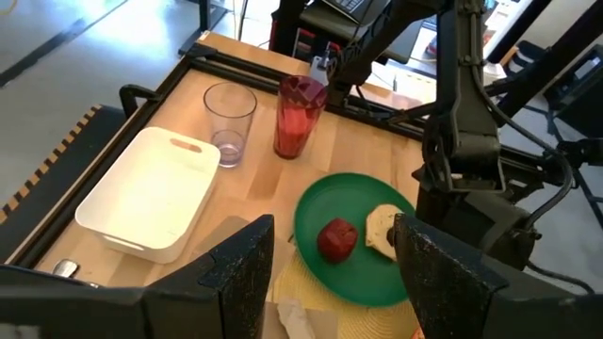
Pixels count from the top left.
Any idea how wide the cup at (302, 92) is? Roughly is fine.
~3 inches
